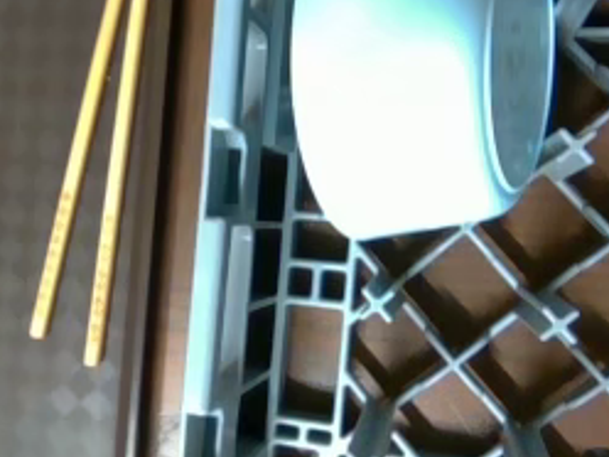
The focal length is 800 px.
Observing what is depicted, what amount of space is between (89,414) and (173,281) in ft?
0.252

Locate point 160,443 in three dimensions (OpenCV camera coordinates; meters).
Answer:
(-0.068, 0.101, 0.368)

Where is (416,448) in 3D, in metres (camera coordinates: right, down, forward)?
(0.044, 0.091, 0.343)

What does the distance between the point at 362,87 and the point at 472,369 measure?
6.46 inches

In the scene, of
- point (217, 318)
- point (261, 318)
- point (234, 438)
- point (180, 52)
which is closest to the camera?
point (217, 318)

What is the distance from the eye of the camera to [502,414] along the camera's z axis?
8.5cm

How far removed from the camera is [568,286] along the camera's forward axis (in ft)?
1.103

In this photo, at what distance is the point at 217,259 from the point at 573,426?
0.193 meters

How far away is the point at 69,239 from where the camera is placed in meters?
0.371

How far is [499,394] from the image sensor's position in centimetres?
8.6

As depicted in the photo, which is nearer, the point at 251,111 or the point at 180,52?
the point at 251,111

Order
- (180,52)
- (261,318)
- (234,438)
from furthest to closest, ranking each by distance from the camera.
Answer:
(180,52)
(261,318)
(234,438)

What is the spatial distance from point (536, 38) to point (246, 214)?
10.9 centimetres

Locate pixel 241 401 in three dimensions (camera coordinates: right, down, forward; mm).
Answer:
(-27, 71, 329)

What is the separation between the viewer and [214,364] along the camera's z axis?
26.3 cm

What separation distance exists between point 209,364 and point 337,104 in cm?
9.6

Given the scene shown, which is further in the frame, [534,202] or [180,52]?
[180,52]

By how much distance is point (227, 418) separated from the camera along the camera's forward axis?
286 mm

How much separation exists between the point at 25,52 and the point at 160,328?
0.150m

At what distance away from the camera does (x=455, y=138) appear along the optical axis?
224 mm

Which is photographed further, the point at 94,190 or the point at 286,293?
the point at 94,190

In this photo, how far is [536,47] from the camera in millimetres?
255

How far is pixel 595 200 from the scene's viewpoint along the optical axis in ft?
1.101
